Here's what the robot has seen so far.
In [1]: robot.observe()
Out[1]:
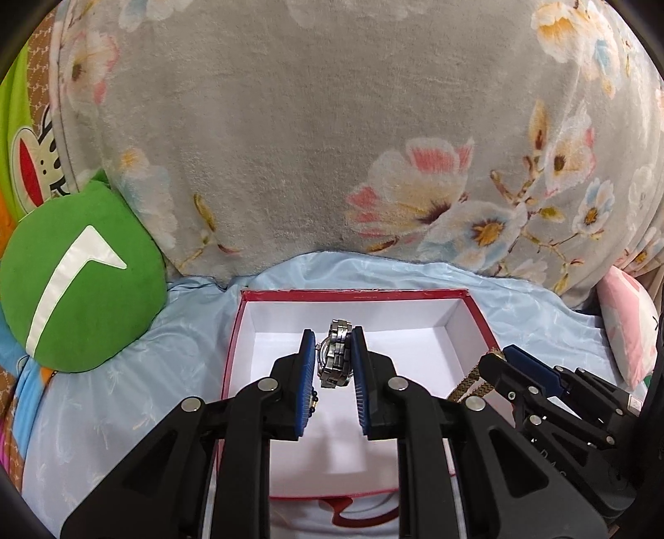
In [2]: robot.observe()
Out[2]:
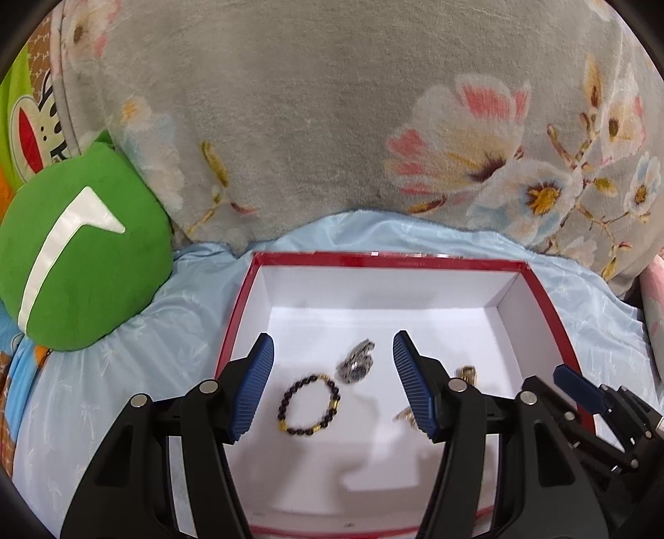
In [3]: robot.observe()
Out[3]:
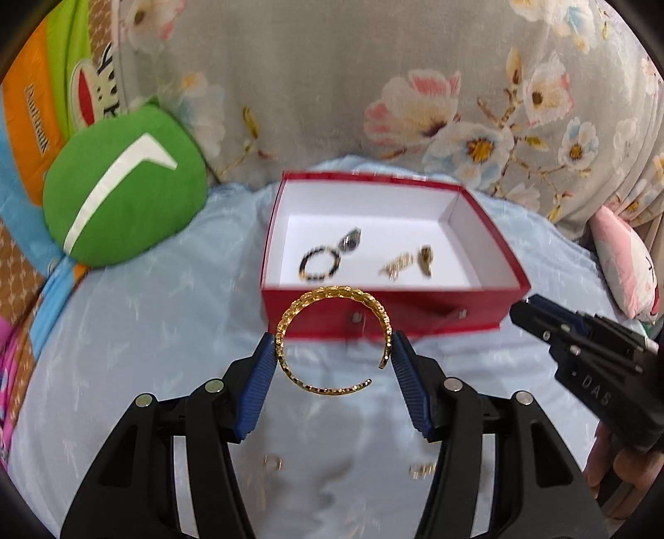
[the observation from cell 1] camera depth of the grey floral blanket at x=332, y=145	29 centimetres
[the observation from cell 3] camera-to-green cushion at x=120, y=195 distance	31 centimetres
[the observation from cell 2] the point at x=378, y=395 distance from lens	23 centimetres
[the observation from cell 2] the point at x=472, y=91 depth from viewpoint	19 centimetres
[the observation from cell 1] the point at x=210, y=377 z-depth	31 centimetres
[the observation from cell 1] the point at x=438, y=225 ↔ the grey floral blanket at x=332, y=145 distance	22 centimetres
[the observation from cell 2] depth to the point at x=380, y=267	26 centimetres
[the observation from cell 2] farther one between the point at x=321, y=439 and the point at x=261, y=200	the point at x=261, y=200
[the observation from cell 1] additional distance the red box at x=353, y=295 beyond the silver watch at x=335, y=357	21 centimetres
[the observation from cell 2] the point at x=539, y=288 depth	23 centimetres
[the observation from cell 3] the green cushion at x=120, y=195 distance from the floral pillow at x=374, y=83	48 centimetres
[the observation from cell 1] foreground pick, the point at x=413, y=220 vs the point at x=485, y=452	the point at x=485, y=452
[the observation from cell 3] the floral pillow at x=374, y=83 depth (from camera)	36 centimetres
